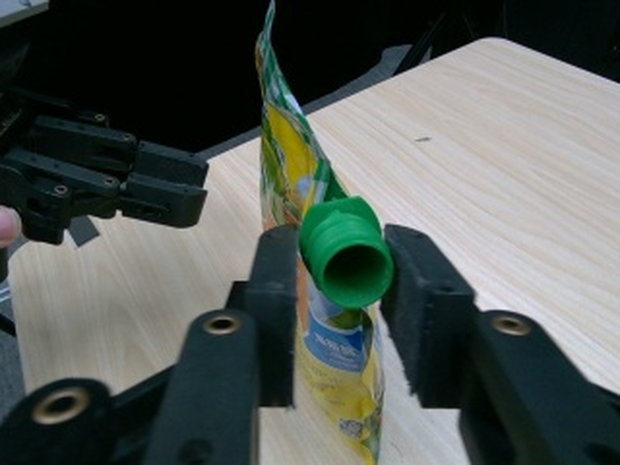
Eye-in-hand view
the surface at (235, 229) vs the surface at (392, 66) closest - The surface at (235, 229)
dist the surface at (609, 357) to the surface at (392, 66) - 145.1 centimeters
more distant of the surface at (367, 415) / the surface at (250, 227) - The surface at (250, 227)
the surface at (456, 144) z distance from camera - 39.6 centimeters
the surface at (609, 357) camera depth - 25.4 centimeters
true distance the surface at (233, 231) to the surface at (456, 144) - 22.2 centimeters
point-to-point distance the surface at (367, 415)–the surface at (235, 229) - 21.1 centimeters
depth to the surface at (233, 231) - 35.1 centimeters
